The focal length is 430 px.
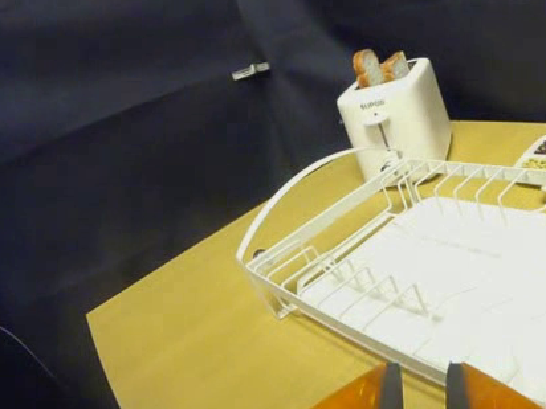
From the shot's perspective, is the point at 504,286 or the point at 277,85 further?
the point at 277,85

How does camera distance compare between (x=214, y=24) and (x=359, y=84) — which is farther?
(x=214, y=24)

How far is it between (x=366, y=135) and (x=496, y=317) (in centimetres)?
33.8

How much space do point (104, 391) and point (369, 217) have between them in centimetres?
88.4

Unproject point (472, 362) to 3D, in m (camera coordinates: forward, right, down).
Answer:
(0.280, 0.139, 0.139)

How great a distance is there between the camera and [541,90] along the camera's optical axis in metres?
0.609

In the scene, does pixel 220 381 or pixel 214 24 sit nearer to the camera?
pixel 220 381

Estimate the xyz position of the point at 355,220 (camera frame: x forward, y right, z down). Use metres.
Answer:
(0.589, 0.113, 0.025)

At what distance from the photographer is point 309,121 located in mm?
1052

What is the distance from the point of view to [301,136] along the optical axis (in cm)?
108.0

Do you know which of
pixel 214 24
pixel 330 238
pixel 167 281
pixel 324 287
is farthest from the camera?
pixel 214 24

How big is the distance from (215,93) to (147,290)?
0.549 meters

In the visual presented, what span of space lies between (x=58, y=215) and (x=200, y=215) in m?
0.350

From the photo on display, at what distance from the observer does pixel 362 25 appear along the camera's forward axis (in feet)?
2.713

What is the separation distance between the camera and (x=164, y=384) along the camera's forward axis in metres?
0.432

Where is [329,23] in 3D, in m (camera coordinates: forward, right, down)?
(0.892, 0.100, -0.463)

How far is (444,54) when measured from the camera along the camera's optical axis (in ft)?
2.369

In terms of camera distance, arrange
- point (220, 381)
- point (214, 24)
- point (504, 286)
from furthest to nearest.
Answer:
point (214, 24)
point (220, 381)
point (504, 286)

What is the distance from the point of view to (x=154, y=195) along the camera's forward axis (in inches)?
38.83

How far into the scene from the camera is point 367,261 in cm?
48.0

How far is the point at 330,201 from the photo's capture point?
70.2 centimetres

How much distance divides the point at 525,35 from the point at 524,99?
138 mm

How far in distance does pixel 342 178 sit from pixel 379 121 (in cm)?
26.1
